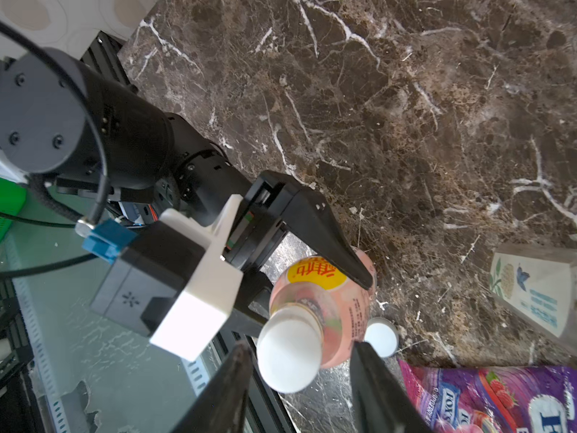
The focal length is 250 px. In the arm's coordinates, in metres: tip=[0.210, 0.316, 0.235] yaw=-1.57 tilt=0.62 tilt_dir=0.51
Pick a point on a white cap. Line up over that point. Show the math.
White cap: pixel (289, 344)
Where the gripper would land: (314, 340)
Gap right in the image ≈ -0.011 m
Gap up in the image ≈ -0.002 m
Image right, in the arm's axes = (cos(yaw), sin(yaw)) = (cos(-1.57), sin(-1.57)) = (0.001, -1.000)
Image up, in the arm's axes = (-sin(yaw), cos(yaw)) = (1.000, 0.001)
Move = gap right · image right + gap up · image up = -0.011 · (0.001, -1.000) + (-0.002) · (1.000, 0.001) = (-0.002, 0.011) m
New position = tip + move = (0.210, 0.316) + (-0.002, 0.011) = (0.208, 0.327) m
Length of the move = √((-0.002)² + 0.011²) = 0.011 m
Lined up before moving (within 0.02 m)? 0.011 < 0.02, so yes
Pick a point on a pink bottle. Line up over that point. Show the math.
Pink bottle: pixel (318, 306)
Where the gripper would land: (314, 340)
Gap right in the image ≈ -0.005 m
Gap up in the image ≈ 0.007 m
Image right, in the arm's axes = (cos(yaw), sin(yaw)) = (cos(-1.57), sin(-1.57)) = (0.001, -1.000)
Image up, in the arm's axes = (-sin(yaw), cos(yaw)) = (1.000, 0.001)
Move = gap right · image right + gap up · image up = -0.005 · (0.001, -1.000) + 0.007 · (1.000, 0.001) = (0.007, 0.005) m
New position = tip + move = (0.210, 0.316) + (0.007, 0.005) = (0.217, 0.321) m
Length of the move = √(0.007² + 0.005²) = 0.009 m
Lined up before moving (within 0.02 m)? 0.009 < 0.02, so yes
